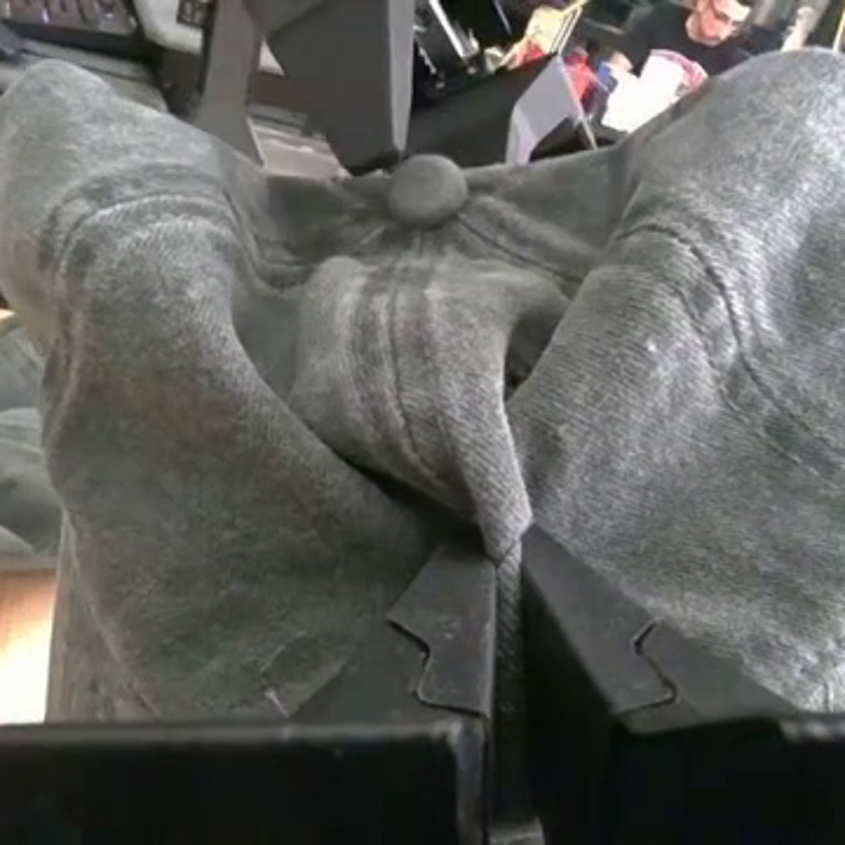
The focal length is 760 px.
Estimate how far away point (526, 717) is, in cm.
8.6
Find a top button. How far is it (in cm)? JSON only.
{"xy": [421, 184], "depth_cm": 13.6}
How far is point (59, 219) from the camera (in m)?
0.117
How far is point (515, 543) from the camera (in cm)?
9.5
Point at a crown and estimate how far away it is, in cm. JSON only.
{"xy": [480, 503], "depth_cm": 9.7}
